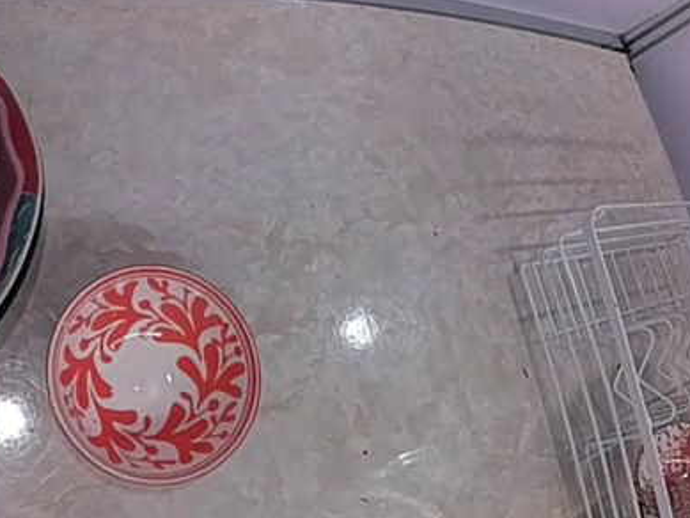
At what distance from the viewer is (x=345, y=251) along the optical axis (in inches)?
17.87

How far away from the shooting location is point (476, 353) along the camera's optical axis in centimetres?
48.0

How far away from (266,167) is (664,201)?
50.8 centimetres

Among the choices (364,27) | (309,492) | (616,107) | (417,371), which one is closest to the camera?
(309,492)

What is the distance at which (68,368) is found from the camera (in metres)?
0.31

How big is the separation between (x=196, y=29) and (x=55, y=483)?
0.34 meters

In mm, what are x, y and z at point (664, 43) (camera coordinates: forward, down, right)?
(782, -319, 445)

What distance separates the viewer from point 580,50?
27.84 inches

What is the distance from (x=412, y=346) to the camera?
17.88 inches

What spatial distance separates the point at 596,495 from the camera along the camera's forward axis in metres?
0.50

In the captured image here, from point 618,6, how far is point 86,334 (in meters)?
0.73

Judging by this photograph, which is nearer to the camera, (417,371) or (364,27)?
(417,371)

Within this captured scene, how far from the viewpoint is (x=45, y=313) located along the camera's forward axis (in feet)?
1.13

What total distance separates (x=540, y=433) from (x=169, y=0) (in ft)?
1.50

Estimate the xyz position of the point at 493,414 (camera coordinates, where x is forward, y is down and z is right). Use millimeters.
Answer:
(470, 121, 116)

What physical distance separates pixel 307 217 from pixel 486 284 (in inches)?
6.42

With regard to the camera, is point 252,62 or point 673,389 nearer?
point 252,62

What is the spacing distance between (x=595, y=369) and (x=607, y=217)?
174 mm

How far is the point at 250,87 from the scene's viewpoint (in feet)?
1.52

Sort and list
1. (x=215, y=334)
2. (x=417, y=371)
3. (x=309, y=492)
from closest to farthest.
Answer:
(x=215, y=334), (x=309, y=492), (x=417, y=371)

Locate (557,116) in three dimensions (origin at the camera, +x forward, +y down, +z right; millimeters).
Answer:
(634, -156, 224)

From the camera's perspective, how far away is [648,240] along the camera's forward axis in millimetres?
649

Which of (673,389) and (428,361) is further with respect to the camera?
(673,389)
